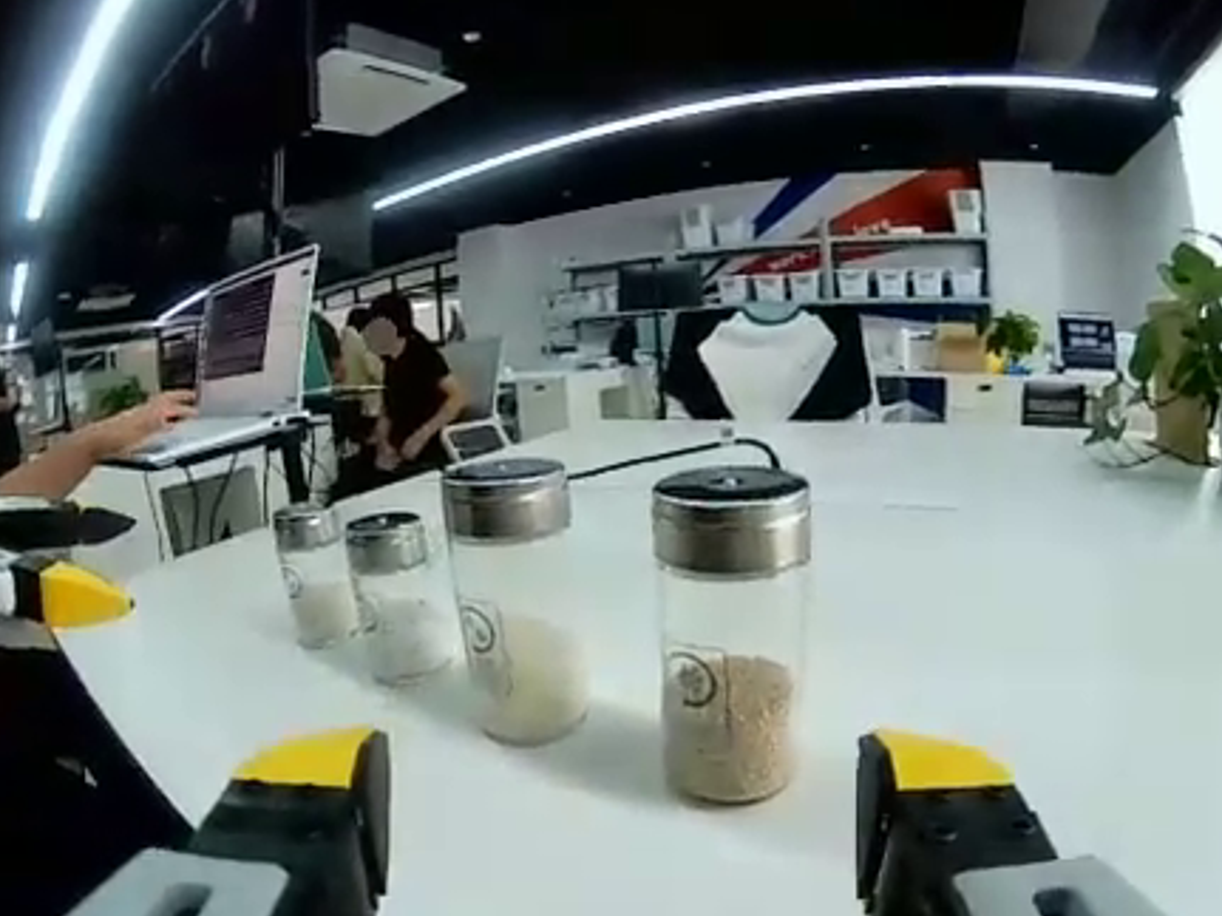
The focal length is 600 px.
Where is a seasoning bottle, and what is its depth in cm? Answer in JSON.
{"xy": [732, 528], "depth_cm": 17.3}
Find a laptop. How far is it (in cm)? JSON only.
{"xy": [253, 316], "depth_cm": 78.0}
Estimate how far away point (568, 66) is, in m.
3.199
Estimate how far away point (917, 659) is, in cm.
28.5
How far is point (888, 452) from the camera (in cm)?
82.8
